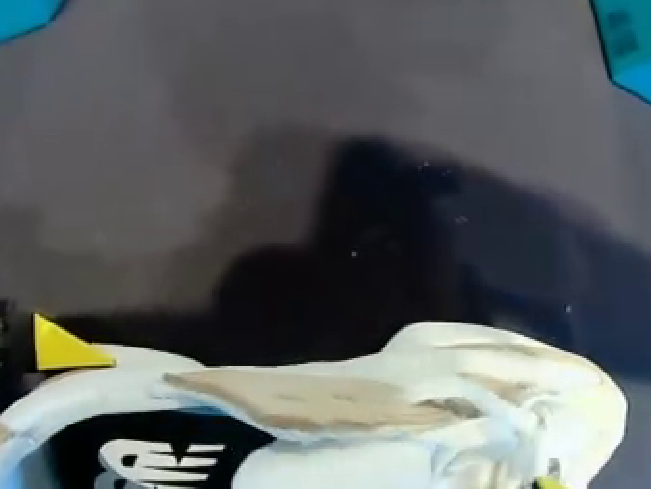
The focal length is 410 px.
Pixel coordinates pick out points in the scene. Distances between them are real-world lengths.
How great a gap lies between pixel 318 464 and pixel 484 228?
0.539 ft

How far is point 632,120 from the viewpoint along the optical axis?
0.829 ft

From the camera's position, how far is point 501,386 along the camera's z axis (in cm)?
13.5

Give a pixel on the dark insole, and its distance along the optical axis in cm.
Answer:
[133,470], 13.0 cm

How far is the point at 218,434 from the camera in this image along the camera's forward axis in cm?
13.8

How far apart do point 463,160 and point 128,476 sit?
0.734 ft

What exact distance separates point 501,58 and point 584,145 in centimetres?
8.4

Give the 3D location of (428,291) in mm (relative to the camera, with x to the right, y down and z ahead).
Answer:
(52, 24, 200)

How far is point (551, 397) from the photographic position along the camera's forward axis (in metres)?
0.137

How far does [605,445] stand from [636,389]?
0.407ft

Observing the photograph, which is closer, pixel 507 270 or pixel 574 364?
pixel 574 364

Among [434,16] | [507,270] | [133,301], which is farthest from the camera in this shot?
[434,16]

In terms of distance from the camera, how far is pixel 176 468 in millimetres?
133

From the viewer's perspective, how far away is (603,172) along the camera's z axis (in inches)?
9.28

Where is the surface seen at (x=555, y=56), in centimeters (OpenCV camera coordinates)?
(15.4, -15.1, 24.6)

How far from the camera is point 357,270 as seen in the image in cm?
19.6

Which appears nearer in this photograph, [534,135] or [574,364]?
[574,364]

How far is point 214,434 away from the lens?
0.138m
